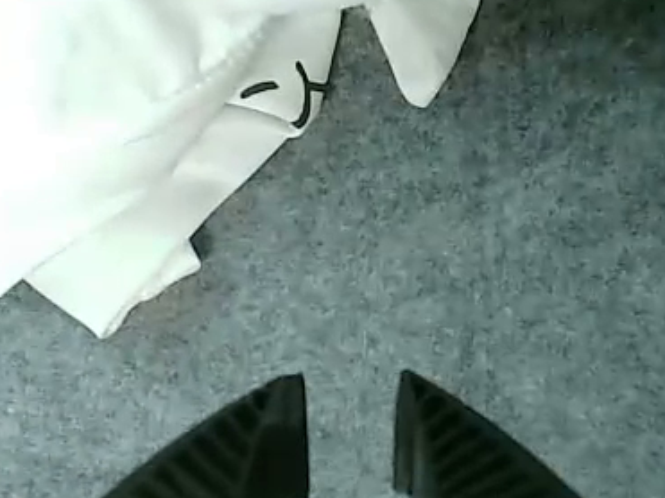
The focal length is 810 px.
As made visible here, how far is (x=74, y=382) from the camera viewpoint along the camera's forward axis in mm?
262

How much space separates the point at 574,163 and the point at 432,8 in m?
0.057

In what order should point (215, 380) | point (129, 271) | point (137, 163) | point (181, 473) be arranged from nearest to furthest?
1. point (181, 473)
2. point (137, 163)
3. point (129, 271)
4. point (215, 380)

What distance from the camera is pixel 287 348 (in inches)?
9.73

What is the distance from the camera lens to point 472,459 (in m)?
0.111

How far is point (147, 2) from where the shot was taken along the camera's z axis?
18.0 cm

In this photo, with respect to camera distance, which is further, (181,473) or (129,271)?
(129,271)

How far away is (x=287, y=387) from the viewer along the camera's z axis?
0.131 metres

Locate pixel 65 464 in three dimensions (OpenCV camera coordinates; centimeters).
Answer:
(-8.9, 7.2, 27.0)

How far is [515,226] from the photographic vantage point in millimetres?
227

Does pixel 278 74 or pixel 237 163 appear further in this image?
pixel 237 163

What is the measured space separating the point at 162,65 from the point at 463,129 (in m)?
0.084

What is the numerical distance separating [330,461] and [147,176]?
106mm

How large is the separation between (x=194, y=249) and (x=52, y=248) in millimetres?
42

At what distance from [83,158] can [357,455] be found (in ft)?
0.398

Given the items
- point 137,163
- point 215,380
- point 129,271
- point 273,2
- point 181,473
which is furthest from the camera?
point 215,380

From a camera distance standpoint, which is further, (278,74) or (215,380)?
(215,380)

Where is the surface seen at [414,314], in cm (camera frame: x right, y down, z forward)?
(2.4, 1.9, 23.7)

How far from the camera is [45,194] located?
212mm

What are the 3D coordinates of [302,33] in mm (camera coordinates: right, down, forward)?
(-8, -55, 208)

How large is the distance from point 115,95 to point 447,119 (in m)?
0.088

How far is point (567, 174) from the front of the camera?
221 mm

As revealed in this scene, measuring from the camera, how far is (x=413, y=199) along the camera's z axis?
0.755 ft
